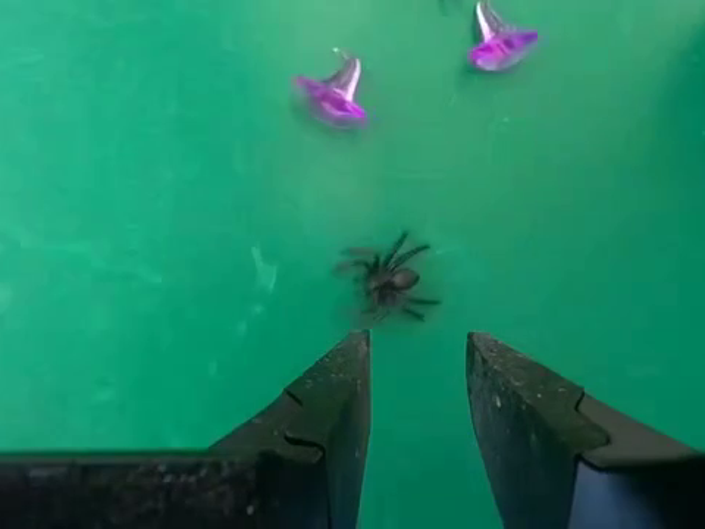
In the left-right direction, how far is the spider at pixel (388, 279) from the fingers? left 0.7 centimeters
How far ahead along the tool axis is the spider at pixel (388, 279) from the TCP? approximately 4.4 centimeters
